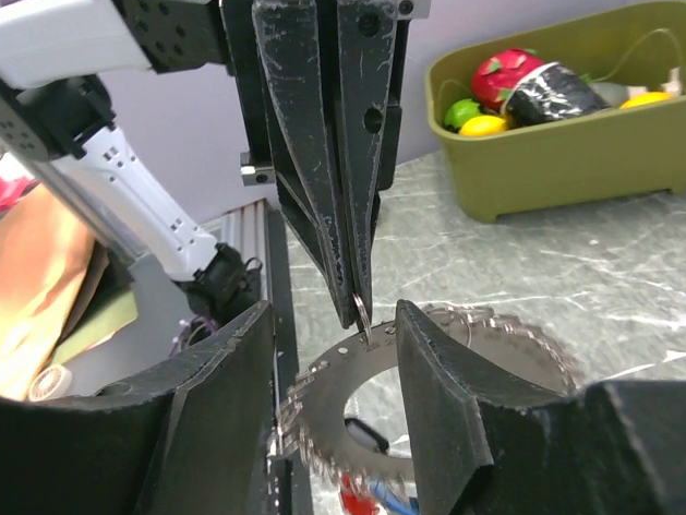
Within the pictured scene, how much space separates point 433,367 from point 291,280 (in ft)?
2.057

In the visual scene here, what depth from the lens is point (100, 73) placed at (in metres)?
0.668

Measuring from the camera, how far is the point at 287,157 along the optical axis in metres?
0.192

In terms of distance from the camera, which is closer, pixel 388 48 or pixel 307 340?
pixel 388 48

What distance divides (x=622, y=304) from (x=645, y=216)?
0.510ft

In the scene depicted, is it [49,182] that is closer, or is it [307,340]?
[307,340]

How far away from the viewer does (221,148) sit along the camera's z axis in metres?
0.791

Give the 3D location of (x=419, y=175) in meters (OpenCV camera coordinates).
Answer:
(0.140, -0.151, 0.785)

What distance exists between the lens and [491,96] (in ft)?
2.182

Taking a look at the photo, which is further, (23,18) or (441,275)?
(441,275)

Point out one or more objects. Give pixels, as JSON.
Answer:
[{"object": "keyring", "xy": [329, 372]}]

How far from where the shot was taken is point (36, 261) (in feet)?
2.807

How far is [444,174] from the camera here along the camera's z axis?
765 millimetres

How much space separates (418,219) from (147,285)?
0.512 m

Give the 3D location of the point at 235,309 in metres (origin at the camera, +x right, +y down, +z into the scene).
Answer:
(-0.155, 0.074, 0.619)

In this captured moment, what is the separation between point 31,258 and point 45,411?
3.323 ft

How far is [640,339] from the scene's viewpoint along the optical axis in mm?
469

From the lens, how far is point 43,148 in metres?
0.403
